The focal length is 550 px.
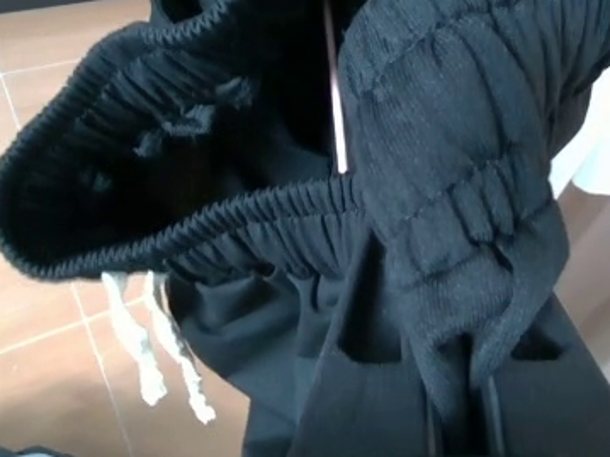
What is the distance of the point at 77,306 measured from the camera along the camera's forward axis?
4.186ft

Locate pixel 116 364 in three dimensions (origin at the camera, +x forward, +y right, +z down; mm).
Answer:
(1217, -383, 281)

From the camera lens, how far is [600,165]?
67.4cm

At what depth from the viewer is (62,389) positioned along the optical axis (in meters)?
1.175

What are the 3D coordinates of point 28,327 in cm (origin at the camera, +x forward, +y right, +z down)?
(123.8, -56.5, 20.3)

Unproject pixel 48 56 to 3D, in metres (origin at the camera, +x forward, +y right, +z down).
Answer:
(1.674, -0.722, -0.493)

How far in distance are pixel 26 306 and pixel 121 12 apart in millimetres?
987

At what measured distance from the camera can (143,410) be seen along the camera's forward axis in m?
1.165

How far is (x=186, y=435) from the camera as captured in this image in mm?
1155

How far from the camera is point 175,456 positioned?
1.132 m

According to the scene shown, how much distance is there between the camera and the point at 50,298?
4.188 feet

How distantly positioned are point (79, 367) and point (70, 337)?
0.072 m

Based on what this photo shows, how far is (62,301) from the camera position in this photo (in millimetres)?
1279

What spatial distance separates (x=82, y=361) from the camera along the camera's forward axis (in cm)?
121.2

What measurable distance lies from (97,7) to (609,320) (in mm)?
1714

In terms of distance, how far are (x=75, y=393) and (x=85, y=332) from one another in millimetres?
130
